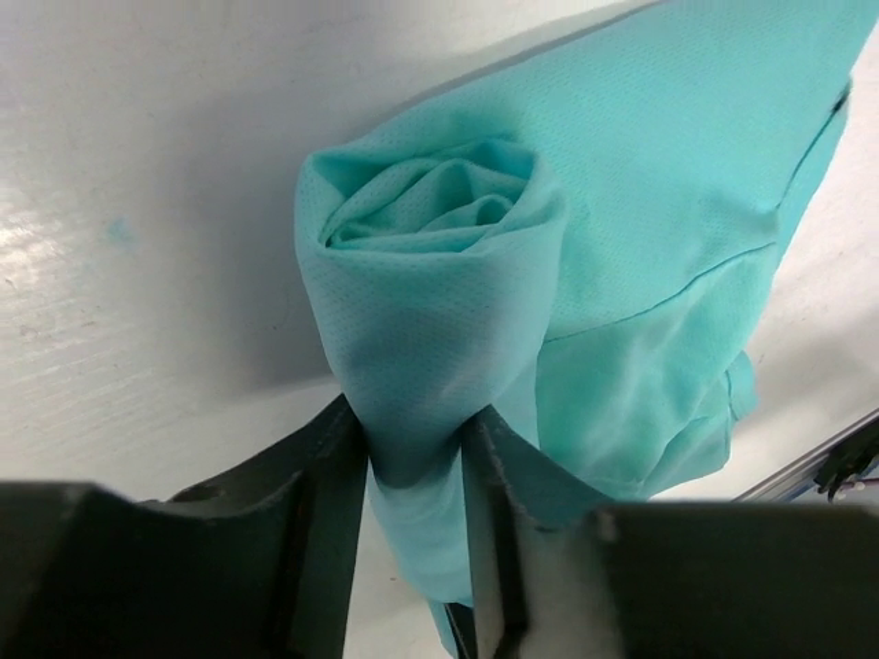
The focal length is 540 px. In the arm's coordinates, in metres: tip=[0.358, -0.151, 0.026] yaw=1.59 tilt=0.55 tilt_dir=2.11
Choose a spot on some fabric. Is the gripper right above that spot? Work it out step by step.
Fabric: pixel (551, 246)
Where the gripper would land: (416, 396)
Offset right in the image: about 0.027 m
Offset up in the image: about 0.046 m
Image right, in the arm's axes = (cos(yaw), sin(yaw)) = (cos(1.59), sin(1.59)) = (-0.019, 1.000)
Image up, in the arm's axes = (-sin(yaw), cos(yaw)) = (-1.000, -0.019)
Move = offset right * image right + offset up * image up = 0.027 * (-0.019, 1.000) + 0.046 * (-1.000, -0.019) = (-0.047, 0.026) m
Target = tip + move = (0.358, -0.151) + (-0.047, 0.026) = (0.311, -0.125) m
Distance to move = sqrt((-0.047)^2 + 0.026^2) = 0.054 m
Lined up (within 0.02 m)? 0.054 >= 0.02, so no
